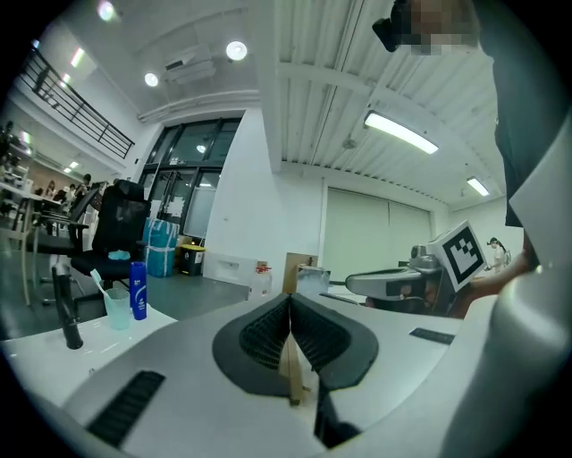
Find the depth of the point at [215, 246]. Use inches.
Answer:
95.8 inches
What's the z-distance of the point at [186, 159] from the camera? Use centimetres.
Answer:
300.7 centimetres
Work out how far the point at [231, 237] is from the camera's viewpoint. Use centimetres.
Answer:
248.1 centimetres
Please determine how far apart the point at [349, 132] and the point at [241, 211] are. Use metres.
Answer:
2.318 metres
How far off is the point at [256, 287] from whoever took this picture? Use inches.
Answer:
65.8 inches
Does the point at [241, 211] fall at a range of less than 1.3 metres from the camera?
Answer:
no
